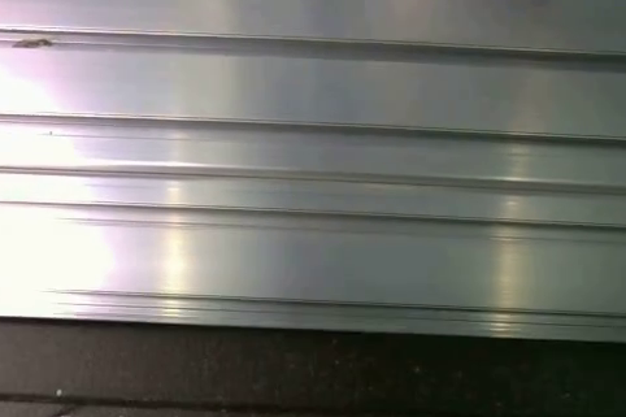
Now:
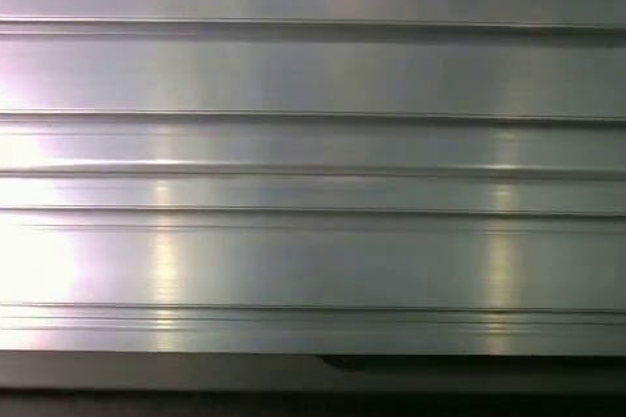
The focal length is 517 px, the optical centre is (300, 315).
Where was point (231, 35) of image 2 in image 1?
[267, 50]
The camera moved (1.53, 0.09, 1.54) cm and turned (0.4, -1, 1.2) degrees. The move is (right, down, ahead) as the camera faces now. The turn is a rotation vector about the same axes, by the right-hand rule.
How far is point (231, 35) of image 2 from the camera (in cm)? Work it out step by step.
Same point in image 1: (267, 50)
Lens distortion: small
Corrected for the turn = (267, 50) rotated by (-0.4, 1, -1.2) degrees = (271, 55)
Parallax in x = 271 − 231 = 40 px
Pixels from centre = 271 − 300 = -29 px
Depth = (focal length × move right − pixels from centre × move ahead) ÷ parallax = (517 × 1.53 − (-29) × 1.54) ÷ 40 = (791.01 − (-44.66)) ÷ 40 = 835.67 ÷ 40 = 20.9 cm
